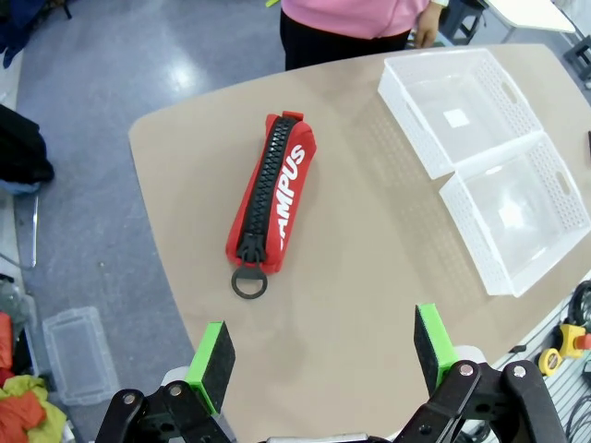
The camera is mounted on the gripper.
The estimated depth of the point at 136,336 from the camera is 1204 millimeters.
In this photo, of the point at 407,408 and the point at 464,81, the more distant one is the point at 464,81.
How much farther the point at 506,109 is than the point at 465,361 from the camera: 490 millimeters.
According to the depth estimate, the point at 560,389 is 574 millimeters from the camera.
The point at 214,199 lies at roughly 467 millimeters from the camera.
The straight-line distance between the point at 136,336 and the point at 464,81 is 1395 millimeters.
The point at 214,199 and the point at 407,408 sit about 410 millimeters from each other.
